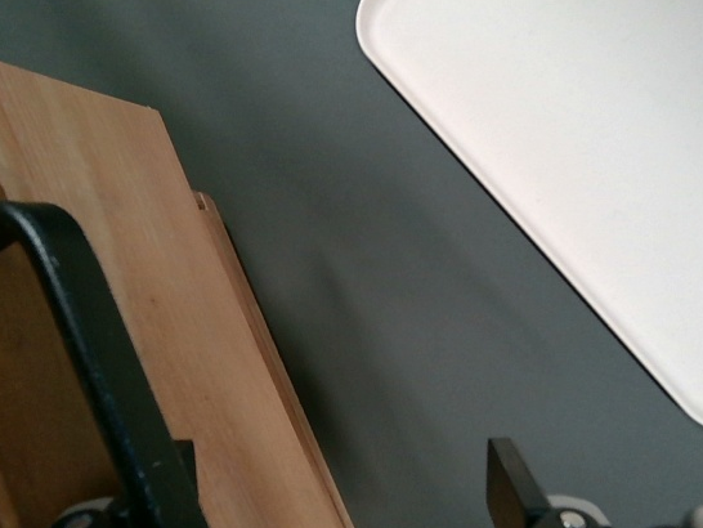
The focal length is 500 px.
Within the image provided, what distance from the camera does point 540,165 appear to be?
329 mm

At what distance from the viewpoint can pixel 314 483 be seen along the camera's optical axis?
0.776 feet

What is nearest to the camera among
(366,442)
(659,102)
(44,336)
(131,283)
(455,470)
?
(44,336)

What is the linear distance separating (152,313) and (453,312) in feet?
0.750

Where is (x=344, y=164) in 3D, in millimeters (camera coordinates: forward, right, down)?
(381, -5, -76)

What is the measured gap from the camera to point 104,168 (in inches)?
7.57

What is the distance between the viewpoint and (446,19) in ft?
1.133

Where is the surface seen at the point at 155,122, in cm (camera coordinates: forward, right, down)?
(23.6, -9.2, -6.6)

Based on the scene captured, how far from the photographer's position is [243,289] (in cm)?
41.2

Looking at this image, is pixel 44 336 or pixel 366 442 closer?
pixel 44 336

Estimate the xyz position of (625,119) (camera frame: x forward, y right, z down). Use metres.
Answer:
(0.309, 0.173, -0.092)

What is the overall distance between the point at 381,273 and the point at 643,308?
0.587ft

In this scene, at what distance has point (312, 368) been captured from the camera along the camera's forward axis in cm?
40.5

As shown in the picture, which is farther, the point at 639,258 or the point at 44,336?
the point at 639,258

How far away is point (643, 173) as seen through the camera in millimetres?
307

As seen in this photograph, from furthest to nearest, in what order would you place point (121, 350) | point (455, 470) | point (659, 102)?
point (455, 470) → point (659, 102) → point (121, 350)

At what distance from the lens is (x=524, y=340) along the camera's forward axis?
1.121 feet

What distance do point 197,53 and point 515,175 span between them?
0.281 m

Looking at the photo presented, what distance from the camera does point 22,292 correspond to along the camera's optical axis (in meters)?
0.139

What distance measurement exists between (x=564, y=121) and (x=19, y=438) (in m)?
0.328

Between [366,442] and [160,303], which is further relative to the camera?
[366,442]

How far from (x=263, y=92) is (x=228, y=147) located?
0.054 meters

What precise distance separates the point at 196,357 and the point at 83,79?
1.281 feet
